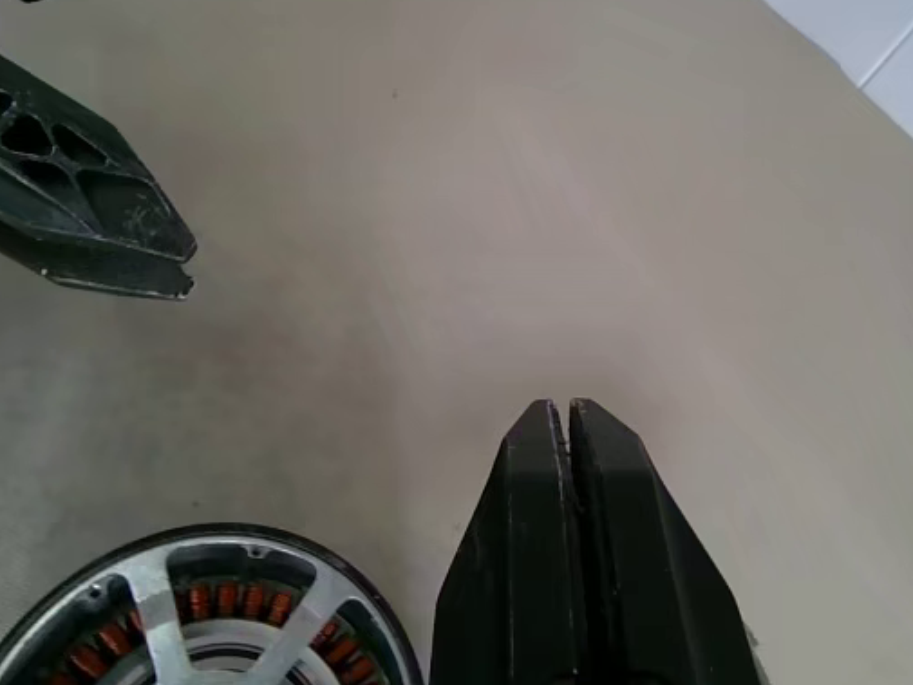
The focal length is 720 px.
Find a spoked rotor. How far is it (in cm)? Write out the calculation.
Pixel: (188, 656)
Endpoints: (4, 638), (407, 638)
Span in pixels = 407 - 4 = 403 px
Physical span ≈ 7.7 cm
Depth = focal length × physical span / span in pixels = 720 × 7.7 / 403 = 13.8 cm
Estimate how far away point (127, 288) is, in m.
0.136
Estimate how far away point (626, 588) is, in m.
0.066
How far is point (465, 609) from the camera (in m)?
0.067
